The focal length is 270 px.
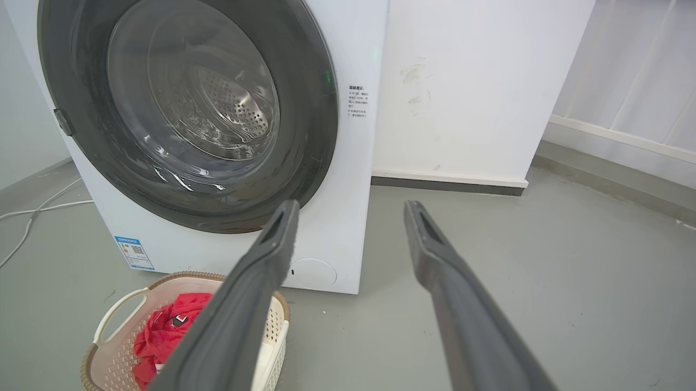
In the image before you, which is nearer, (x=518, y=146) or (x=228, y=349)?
(x=228, y=349)

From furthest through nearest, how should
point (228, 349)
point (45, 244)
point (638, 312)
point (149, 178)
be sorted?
1. point (45, 244)
2. point (638, 312)
3. point (149, 178)
4. point (228, 349)

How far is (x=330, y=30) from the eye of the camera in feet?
1.209

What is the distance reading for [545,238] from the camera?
35.93 inches

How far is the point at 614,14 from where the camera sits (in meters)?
1.081

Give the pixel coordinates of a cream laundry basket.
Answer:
(117, 310)

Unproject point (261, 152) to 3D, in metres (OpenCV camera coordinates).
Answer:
(-0.161, -0.080, 0.524)

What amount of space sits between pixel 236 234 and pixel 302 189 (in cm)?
23.3

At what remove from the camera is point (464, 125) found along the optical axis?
1007 millimetres

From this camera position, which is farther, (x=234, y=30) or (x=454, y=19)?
(x=454, y=19)

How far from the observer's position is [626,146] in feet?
4.069

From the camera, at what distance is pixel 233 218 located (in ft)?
1.698

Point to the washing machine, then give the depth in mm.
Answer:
(348, 180), 492 mm

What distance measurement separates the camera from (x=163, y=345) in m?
0.475

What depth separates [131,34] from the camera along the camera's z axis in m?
0.423

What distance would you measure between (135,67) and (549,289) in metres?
1.082

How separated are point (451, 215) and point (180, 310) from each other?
2.878 ft

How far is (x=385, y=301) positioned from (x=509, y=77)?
32.65 inches

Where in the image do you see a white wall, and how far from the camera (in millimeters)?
[479, 82], 918 millimeters

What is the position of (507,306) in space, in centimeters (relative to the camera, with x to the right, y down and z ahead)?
(41.5, 28.7, 68.5)
